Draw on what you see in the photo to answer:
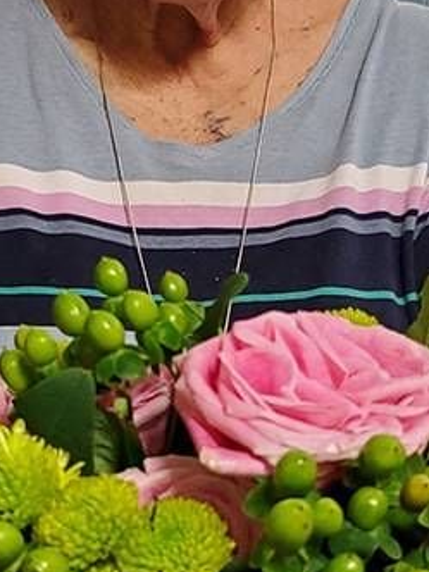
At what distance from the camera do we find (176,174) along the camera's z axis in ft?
3.52

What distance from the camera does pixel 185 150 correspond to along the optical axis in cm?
108

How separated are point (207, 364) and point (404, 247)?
0.64 meters

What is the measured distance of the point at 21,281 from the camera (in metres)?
1.04

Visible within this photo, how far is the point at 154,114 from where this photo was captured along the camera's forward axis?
3.61ft

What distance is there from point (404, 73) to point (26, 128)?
32cm

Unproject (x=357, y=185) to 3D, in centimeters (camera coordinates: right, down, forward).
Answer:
(11, -8, 107)

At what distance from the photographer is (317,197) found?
1.08 metres

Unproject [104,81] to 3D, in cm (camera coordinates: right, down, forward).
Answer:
(-9, -17, 110)

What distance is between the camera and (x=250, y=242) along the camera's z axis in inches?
42.1

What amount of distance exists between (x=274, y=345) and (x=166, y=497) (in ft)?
0.20

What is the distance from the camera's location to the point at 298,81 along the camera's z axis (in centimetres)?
112

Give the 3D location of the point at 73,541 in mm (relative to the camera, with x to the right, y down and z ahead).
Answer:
(-44, 78, 421)

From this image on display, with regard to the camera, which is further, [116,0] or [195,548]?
[116,0]

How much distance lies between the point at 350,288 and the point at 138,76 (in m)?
0.25

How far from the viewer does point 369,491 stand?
41 cm

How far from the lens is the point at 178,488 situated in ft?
1.49

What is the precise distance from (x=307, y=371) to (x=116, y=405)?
8cm

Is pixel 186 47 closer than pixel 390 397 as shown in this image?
No

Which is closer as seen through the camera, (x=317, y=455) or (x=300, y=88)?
(x=317, y=455)

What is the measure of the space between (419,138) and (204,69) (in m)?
0.19
